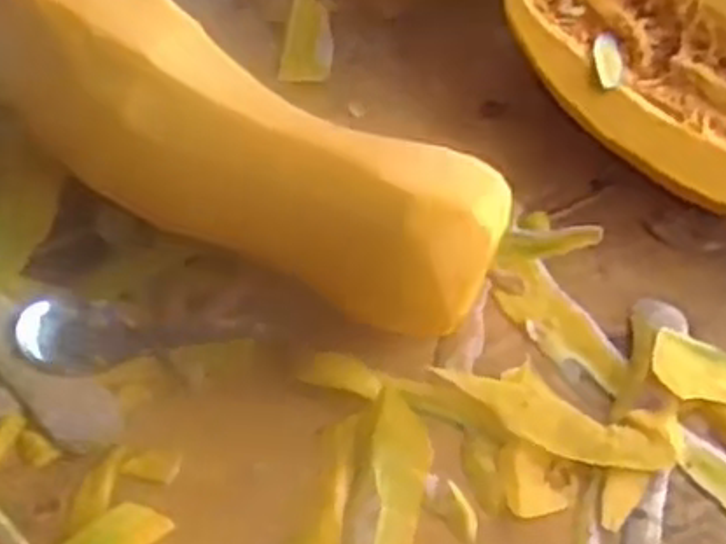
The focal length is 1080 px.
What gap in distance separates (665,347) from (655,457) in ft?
0.21

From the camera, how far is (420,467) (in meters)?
0.52

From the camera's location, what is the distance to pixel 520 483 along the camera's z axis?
20.35 inches

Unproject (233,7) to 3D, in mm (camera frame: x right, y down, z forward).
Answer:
(-90, -180, 748)

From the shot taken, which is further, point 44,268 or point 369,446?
point 44,268

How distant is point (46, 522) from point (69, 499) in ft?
0.05

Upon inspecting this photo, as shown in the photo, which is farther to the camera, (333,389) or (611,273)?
(611,273)

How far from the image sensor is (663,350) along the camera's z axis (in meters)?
0.56

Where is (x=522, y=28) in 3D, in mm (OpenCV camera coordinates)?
(92, -142, 658)

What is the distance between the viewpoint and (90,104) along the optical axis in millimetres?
566

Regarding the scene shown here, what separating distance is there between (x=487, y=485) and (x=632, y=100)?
0.809ft

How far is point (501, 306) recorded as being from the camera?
587 millimetres

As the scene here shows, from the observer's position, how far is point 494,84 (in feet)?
2.29

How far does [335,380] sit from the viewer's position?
21.66 inches

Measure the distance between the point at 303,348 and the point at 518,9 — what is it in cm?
25.0

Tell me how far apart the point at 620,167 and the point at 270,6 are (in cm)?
26.4

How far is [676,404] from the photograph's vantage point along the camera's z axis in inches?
21.25

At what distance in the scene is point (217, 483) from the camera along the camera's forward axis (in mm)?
513

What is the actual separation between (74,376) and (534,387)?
0.774 feet

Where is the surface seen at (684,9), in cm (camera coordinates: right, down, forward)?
(18.3, -14.9, 65.1)
